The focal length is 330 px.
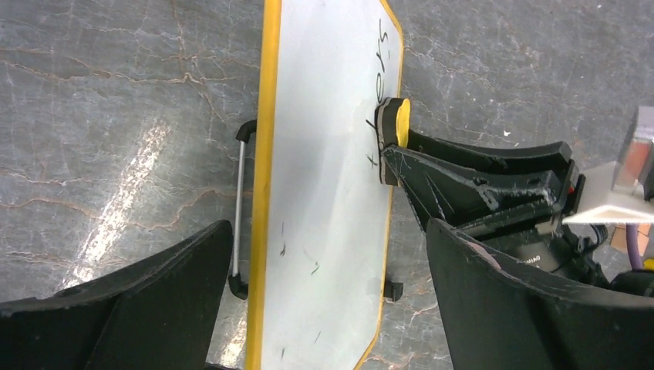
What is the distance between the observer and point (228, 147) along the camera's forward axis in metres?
0.286

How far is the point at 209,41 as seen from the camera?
0.893ft

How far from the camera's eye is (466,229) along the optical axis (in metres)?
0.238

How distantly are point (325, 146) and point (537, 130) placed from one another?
1.183ft

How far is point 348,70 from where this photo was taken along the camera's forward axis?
0.676ft

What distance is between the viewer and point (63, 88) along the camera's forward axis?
0.240m

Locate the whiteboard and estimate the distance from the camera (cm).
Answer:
[324, 155], 18.5 cm

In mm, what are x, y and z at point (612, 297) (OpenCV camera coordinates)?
(57, 23, 68)

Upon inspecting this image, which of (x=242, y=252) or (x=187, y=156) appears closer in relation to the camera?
(x=187, y=156)

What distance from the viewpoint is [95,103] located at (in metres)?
0.247

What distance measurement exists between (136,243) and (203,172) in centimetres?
7.7

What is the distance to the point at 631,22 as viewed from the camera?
471mm

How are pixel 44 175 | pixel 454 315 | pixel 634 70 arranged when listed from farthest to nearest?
pixel 634 70 → pixel 44 175 → pixel 454 315

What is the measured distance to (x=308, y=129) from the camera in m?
0.166

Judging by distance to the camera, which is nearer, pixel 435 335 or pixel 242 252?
pixel 242 252

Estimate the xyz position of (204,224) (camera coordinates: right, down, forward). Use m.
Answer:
(-0.109, 0.033, 0.284)

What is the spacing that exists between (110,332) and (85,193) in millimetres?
233

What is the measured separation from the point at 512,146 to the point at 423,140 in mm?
198
